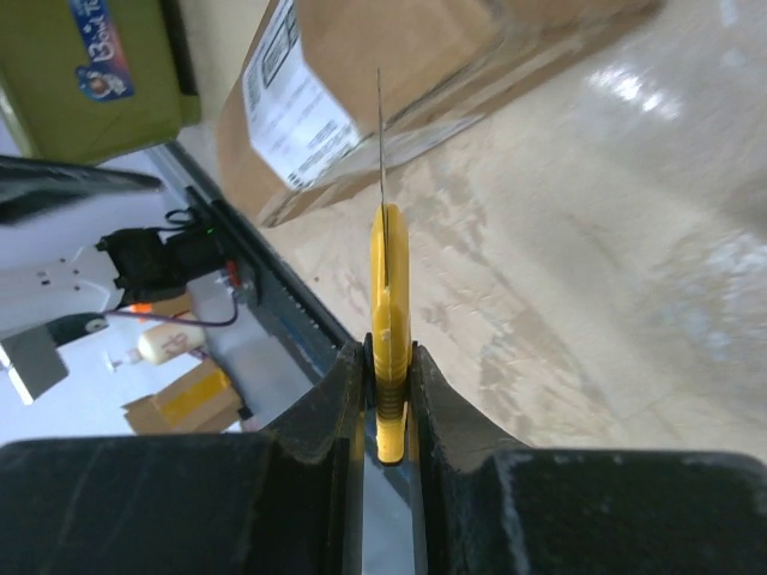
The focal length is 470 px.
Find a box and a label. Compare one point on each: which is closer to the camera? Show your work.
Box: pixel (453, 59), depth ≈ 12.6 cm
Label: pixel (302, 131), depth ≈ 19.1 cm
Comparison: 12.6 < 19.1
Closer: box
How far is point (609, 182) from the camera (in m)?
0.186
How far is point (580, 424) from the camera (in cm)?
25.5
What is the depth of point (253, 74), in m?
0.208
